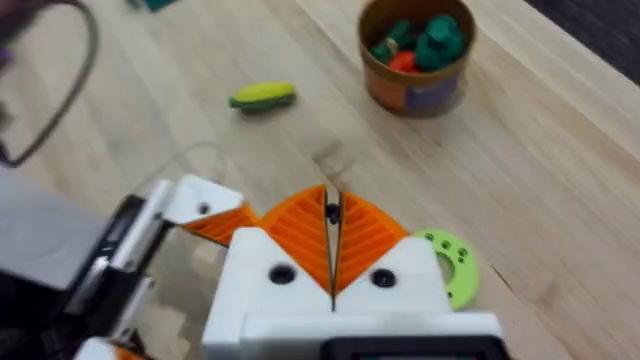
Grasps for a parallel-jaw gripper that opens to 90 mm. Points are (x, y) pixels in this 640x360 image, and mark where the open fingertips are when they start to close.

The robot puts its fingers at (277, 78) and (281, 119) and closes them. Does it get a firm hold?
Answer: Yes

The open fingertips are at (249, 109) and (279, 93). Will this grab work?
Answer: No

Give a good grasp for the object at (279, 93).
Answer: [[264, 80], [265, 124]]

